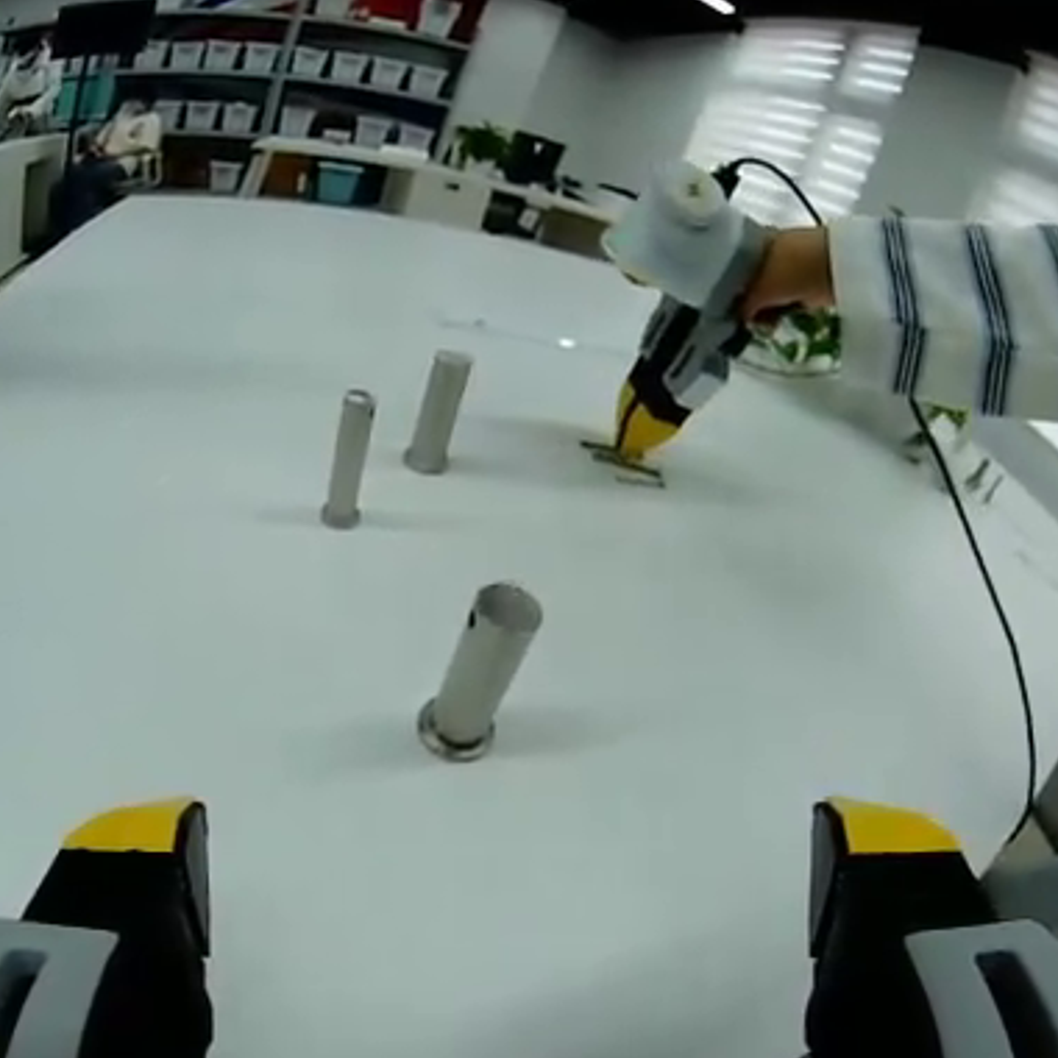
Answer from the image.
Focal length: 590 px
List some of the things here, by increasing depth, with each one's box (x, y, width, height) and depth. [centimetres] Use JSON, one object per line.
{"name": "silver metal cylinder", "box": [418, 582, 125, 178], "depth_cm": 15.9}
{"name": "silver metal cylinder", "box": [320, 390, 56, 139], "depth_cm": 23.2}
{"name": "silver metal cylinder", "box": [404, 351, 69, 122], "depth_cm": 31.4}
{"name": "white storage bin", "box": [368, 56, 41, 33], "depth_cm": 362.6}
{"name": "white storage bin", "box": [278, 106, 37, 33], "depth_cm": 368.4}
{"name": "white storage bin", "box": [356, 114, 39, 34], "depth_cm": 395.0}

